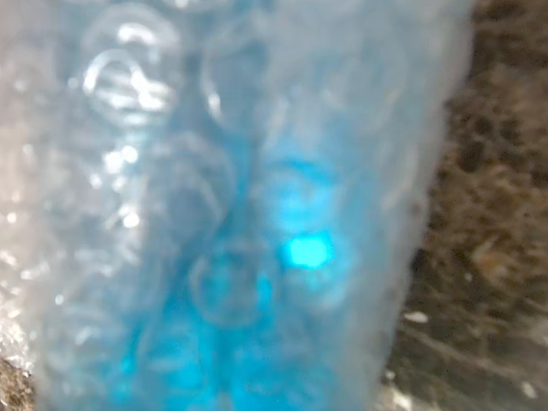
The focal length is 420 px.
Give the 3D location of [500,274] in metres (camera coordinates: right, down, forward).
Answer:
(0.042, 0.012, 0.093)

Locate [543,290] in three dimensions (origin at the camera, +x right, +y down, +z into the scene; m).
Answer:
(0.049, 0.014, 0.091)

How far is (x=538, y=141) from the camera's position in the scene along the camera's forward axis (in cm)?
8.1

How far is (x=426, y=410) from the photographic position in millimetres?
110

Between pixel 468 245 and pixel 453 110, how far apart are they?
0.025m

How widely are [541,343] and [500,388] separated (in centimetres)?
1.3

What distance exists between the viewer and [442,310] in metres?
0.099

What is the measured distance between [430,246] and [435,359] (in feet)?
0.084

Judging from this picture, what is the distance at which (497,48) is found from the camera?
0.077 m

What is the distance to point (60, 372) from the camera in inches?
2.61

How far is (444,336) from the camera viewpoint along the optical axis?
0.333 ft

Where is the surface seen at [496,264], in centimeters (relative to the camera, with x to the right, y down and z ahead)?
(4.1, 1.0, 9.2)

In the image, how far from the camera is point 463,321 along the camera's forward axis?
0.099 metres

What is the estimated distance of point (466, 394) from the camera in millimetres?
105

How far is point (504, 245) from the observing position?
90 millimetres
